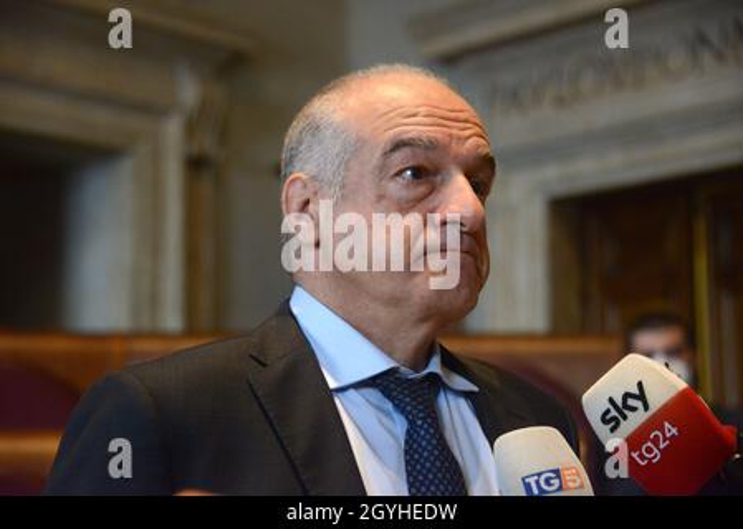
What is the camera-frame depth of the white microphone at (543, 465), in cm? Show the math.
Edges: (494, 462), (581, 462)
Physical size across the line of sight ≈ 5.9 cm
Apparent size = 581 - 494 = 87 px
Focal length ≈ 2180 px
Distance from the camera = focal length * physical size / apparent size = 2180 * 5.9 / 87 = 147.8 cm
